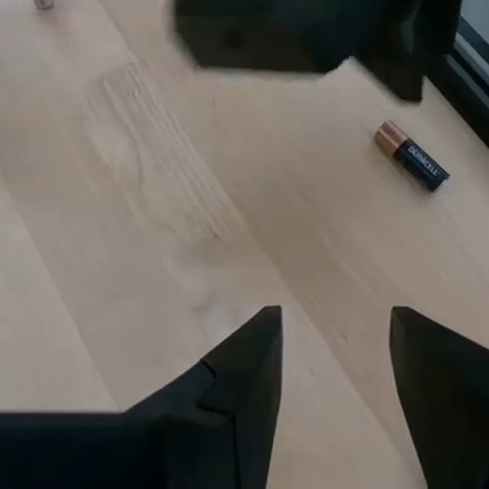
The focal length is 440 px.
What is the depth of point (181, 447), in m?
0.040
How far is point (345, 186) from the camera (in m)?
0.251
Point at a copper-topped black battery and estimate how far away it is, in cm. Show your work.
Position in the image: (401, 150)
Edges: (379, 128), (439, 185)
Size in pixels = sqrt((439 - 379)**2 + (185 - 128)**2) = 83 px
Actual size ~ 4.8 cm
Depth = focal length * actual size / size in pixels = 440 * 4.8 / 83 = 25.4 cm
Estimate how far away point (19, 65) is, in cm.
24.9
